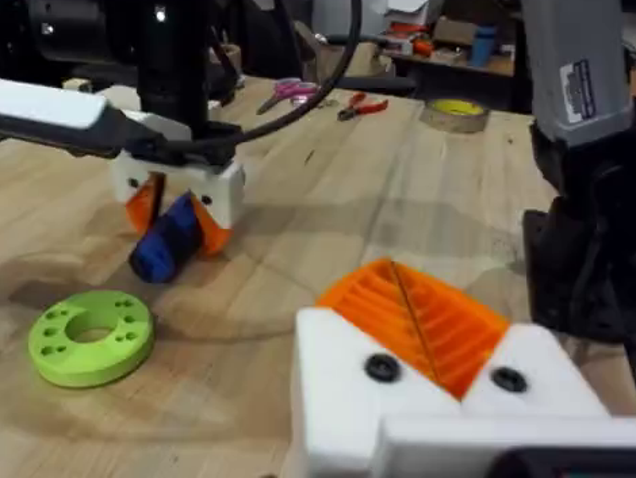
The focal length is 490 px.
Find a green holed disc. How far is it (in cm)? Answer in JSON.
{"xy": [92, 333], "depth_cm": 38.7}
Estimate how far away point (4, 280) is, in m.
0.44
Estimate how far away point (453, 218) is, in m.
0.56
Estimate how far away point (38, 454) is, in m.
0.30
